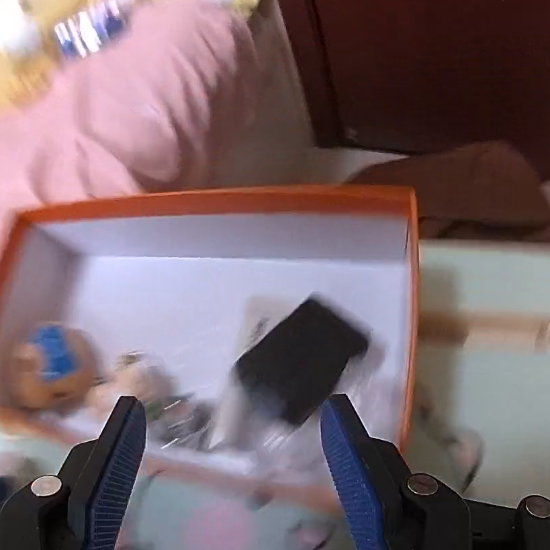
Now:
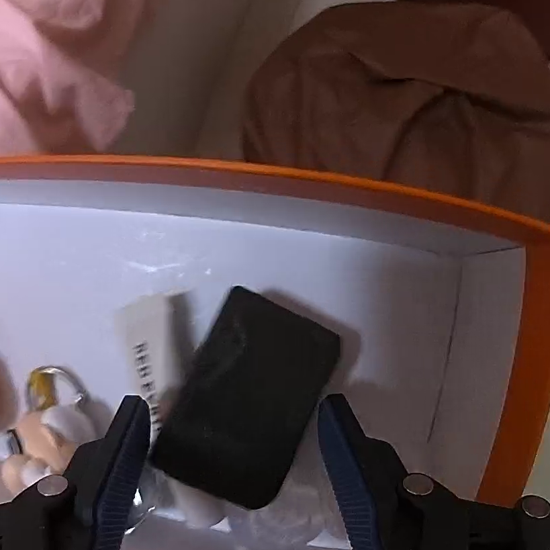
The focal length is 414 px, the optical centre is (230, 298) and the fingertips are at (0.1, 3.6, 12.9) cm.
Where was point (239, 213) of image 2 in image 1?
[295, 249]
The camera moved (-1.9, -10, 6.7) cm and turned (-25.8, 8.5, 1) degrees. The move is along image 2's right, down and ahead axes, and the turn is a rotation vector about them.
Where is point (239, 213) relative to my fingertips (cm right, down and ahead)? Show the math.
Match in image 1: (295, 249)
Lens distortion: small
With the camera's turn undone = (295, 249) rotated by (25.8, -8.5, -1) degrees = (235, 35)
Parallax in y = 35 - 213 = -178 px
Pixels from centre = 35 - 298 = -263 px
Depth = (focal length * move down - pixels from centre * move ahead) / parallax = (414 * (-10) - (-263) * 6.7) / (-178) = (-4140 - (-1762.1)) / (-178) = -2377.9 / (-178) = 13.4 cm
Right of the camera = (x - centre x) * depth / focal length = (239 - 230) * 13.4 / 414 = 0.3 cm
Down from the camera = (y - centre y) * depth / focal length = (213 - 298) * 13.4 / 414 = -2.8 cm
From the fingertips = (right, down, depth) - fingertips = (0.3, -2.8, 13.4) - (0.1, 3.6, 12.9) = (0.2, -6.4, 0.5) cm
Would closing now pinch that exact spot? no
